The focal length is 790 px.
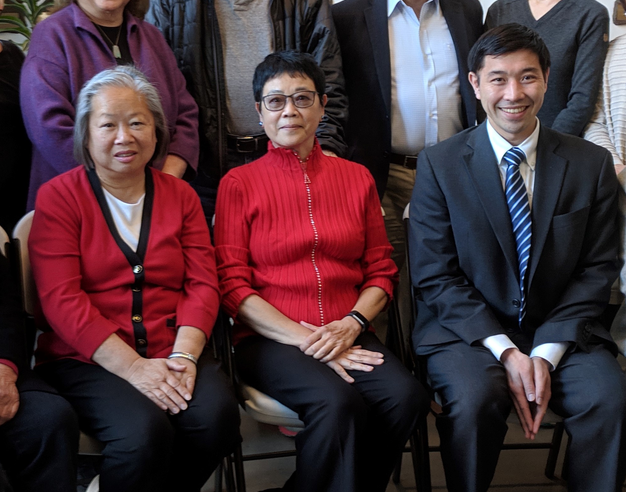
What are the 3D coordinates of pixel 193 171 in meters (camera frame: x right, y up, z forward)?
(-0.40, 0.25, 2.61)

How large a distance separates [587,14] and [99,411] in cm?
201

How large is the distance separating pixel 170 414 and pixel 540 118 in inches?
66.3

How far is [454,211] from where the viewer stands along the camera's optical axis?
7.45 feet

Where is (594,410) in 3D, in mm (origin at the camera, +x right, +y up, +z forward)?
(723, -420, 2075)

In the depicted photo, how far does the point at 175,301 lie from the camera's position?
2198mm

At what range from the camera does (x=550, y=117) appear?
2.78 m

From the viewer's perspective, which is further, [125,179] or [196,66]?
[196,66]

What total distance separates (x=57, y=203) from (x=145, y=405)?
0.59 m

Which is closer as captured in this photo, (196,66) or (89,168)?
(89,168)

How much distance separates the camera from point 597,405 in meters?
2.08

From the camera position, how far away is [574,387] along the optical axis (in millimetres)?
2123

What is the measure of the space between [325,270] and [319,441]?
50 centimetres

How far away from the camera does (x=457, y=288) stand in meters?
2.24

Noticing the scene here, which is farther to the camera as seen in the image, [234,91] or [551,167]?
[234,91]

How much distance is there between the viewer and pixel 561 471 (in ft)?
8.97

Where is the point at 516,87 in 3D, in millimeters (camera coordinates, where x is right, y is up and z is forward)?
(564, 439, 2189)

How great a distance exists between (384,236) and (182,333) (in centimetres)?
69

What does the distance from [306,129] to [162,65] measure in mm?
554

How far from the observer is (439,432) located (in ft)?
7.07

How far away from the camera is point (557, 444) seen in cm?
264
